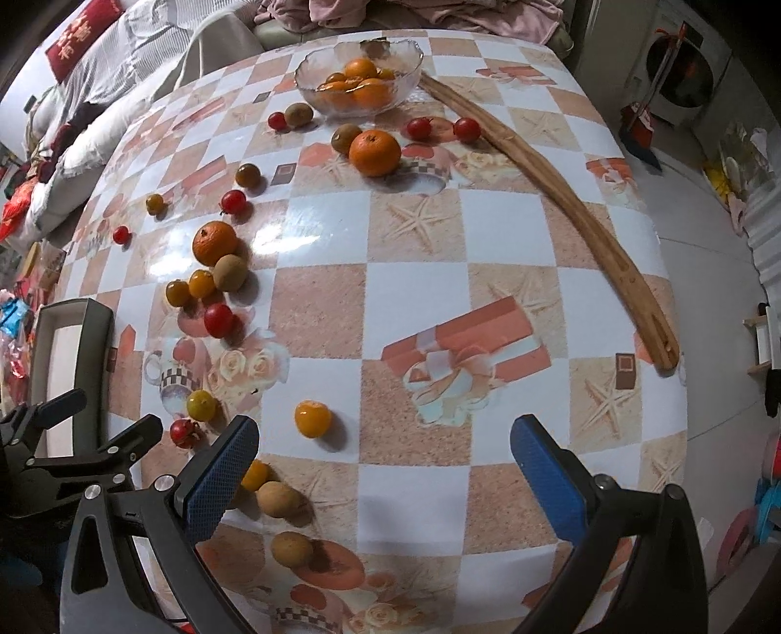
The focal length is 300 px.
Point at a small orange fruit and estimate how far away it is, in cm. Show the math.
Location: (313, 418)
Edge pixels: (293, 416), (333, 423)
Span in pixels = sqrt((333 - 293)^2 + (423 - 416)^2) = 41 px
True span: about 2.3 cm
Distance = focal length * true span / span in pixels = 300 * 2.3 / 41 = 16.8 cm
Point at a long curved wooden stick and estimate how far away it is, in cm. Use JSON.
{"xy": [562, 195], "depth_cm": 18.0}
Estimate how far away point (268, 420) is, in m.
0.180
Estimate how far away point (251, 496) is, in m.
0.169
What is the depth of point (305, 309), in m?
0.194
